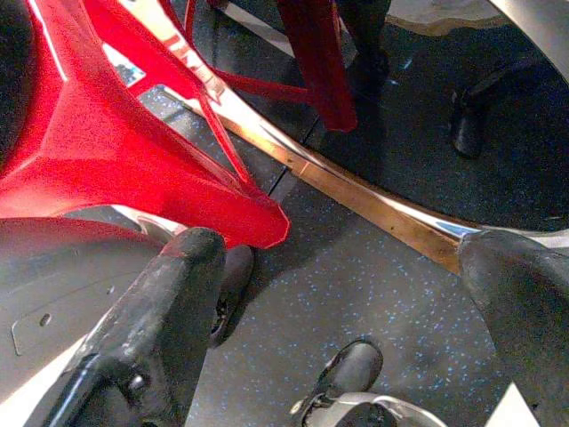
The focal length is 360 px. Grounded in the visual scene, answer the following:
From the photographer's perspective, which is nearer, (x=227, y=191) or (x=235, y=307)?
(x=227, y=191)

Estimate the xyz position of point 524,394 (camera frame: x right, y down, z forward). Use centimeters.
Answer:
(4.9, 3.8, 7.4)

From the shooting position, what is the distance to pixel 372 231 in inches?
24.66

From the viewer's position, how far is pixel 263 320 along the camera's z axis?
63.4 centimetres

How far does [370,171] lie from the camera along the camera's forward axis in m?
0.608

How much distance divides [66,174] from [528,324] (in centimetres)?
28.1

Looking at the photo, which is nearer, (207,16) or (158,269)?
(158,269)

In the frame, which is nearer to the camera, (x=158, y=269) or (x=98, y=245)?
(x=158, y=269)

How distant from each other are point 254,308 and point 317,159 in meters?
0.296

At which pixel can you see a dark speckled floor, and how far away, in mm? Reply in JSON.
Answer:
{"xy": [372, 267], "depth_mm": 615}

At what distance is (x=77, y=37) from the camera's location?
0.924 ft

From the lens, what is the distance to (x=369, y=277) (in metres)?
0.614

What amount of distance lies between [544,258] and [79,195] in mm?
294

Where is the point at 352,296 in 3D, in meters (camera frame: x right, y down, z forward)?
(0.113, 0.149, 0.613)

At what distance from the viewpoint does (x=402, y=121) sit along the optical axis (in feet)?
2.004

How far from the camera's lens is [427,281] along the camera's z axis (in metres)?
0.599

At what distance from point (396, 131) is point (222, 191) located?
336 mm

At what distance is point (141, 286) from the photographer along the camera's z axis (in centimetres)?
6.6
